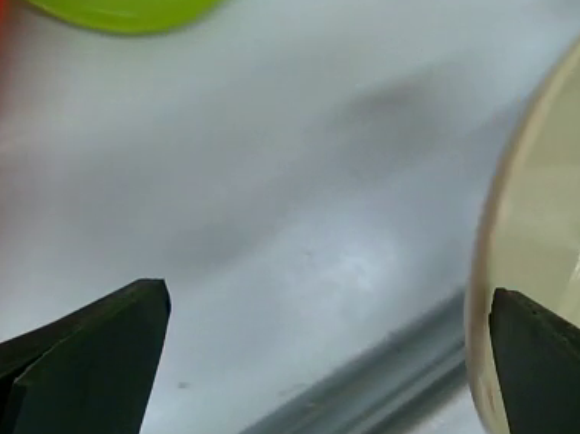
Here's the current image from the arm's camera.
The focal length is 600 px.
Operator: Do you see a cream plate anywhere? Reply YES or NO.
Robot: YES.
